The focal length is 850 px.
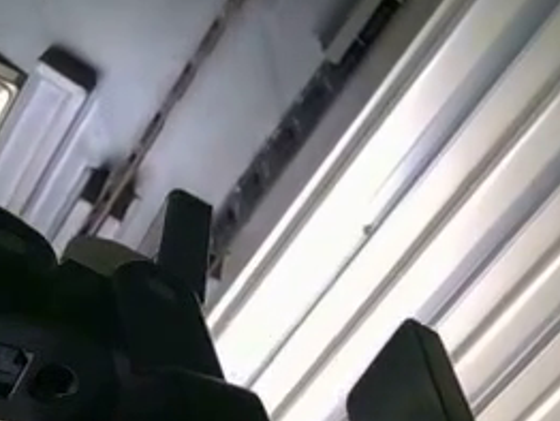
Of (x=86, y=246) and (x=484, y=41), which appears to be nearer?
(x=86, y=246)

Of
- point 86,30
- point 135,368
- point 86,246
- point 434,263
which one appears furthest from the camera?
point 434,263

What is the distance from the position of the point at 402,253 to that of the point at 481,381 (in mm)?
63

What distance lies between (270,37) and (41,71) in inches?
2.67

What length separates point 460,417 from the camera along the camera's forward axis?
12.5 centimetres

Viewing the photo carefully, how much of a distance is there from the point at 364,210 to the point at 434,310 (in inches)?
1.85

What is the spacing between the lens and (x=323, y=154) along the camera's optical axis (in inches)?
10.87

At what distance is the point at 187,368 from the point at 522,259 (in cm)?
22.1

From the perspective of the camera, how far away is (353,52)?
0.24 metres

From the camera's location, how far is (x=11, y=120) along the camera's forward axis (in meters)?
0.26

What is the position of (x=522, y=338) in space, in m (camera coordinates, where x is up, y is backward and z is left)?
(-0.047, -0.309, -0.089)

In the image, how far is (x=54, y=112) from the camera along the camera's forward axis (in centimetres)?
26.0

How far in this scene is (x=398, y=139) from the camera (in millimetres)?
281

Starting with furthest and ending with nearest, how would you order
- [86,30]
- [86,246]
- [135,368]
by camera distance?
[86,30] > [86,246] > [135,368]

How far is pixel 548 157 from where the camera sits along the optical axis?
0.928 feet

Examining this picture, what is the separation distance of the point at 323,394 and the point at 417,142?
10.3cm

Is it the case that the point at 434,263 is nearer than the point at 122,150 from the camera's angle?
No

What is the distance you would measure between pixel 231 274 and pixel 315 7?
0.09m

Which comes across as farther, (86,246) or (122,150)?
(122,150)

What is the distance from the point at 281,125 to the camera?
269 millimetres

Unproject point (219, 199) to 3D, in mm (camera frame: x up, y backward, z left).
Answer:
(3, -278, 20)

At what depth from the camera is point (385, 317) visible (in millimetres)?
305

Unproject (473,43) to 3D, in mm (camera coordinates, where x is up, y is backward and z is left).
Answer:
(50, -269, -59)
